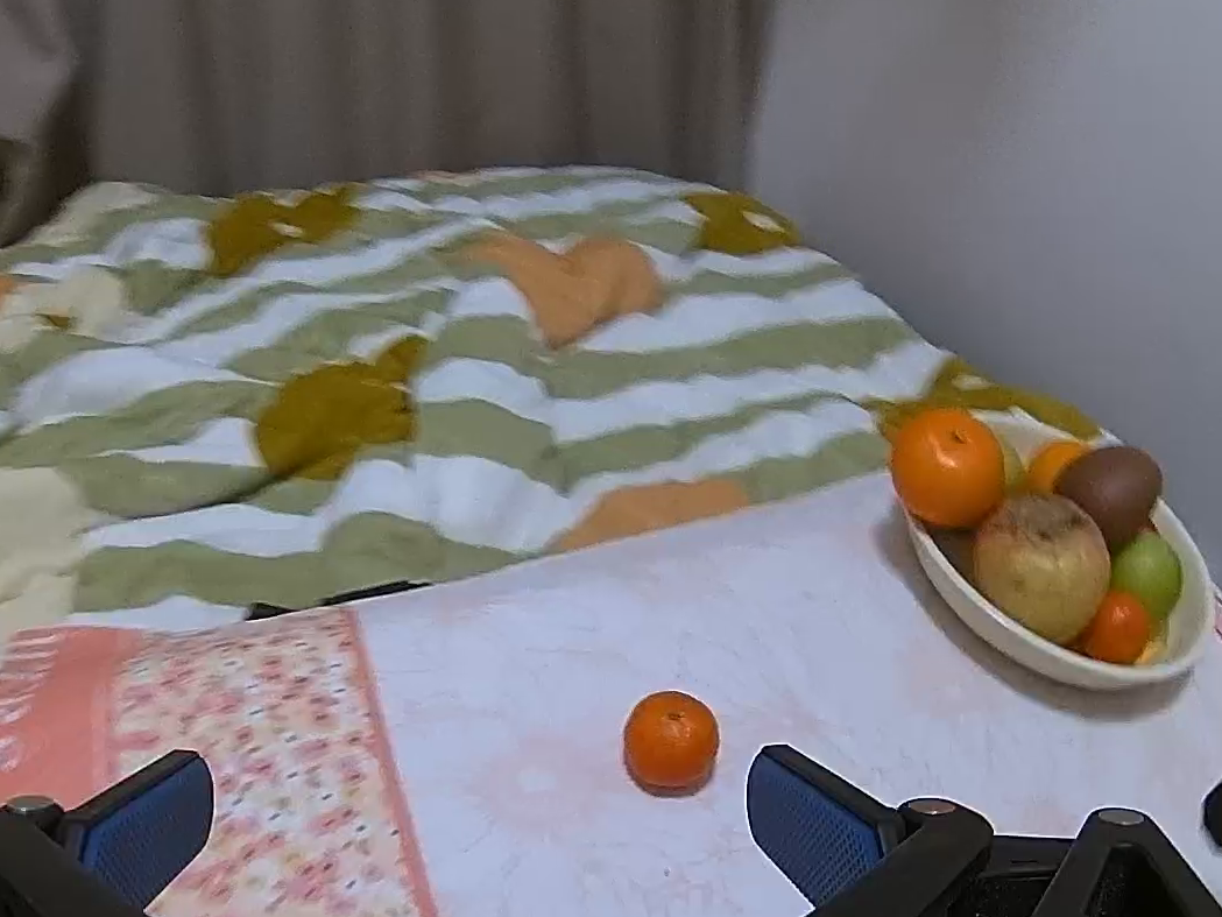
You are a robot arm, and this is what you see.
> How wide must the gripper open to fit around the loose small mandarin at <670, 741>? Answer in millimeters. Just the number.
36
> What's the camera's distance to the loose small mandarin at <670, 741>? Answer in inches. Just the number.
12
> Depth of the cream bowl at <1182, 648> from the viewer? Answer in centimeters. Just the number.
33
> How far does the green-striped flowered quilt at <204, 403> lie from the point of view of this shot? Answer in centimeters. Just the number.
78
